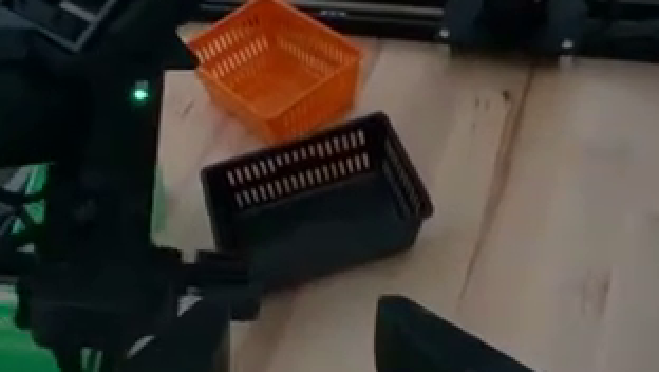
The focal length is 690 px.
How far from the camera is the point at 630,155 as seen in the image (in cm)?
56.5

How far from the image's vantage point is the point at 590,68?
636 mm

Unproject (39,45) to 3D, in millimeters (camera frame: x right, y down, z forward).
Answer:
(-124, -60, 281)

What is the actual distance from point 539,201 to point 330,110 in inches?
7.66

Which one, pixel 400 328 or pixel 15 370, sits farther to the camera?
pixel 15 370

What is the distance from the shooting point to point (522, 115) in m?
0.609

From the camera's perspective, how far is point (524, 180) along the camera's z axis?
22.19 inches

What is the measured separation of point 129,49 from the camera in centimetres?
29.8

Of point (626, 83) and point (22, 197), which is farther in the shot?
point (626, 83)

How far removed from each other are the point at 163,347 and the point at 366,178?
0.504 metres

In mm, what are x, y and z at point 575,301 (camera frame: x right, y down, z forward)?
(167, 80, 488)

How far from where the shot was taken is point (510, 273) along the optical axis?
1.672ft

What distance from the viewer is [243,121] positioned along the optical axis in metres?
0.638

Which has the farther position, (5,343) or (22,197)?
(5,343)

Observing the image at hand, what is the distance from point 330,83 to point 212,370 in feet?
1.753

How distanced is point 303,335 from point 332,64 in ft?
0.893

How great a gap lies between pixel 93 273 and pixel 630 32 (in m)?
0.514

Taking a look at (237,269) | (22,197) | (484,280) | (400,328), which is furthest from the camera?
(484,280)

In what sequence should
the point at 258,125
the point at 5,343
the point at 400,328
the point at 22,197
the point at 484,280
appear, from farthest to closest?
the point at 258,125
the point at 484,280
the point at 5,343
the point at 22,197
the point at 400,328

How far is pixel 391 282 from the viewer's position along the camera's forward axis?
51.8 centimetres

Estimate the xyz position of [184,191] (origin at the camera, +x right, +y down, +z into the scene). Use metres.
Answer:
(-0.132, 0.005, 0.609)

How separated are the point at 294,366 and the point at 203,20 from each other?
45.5 cm

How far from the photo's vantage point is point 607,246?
514 millimetres
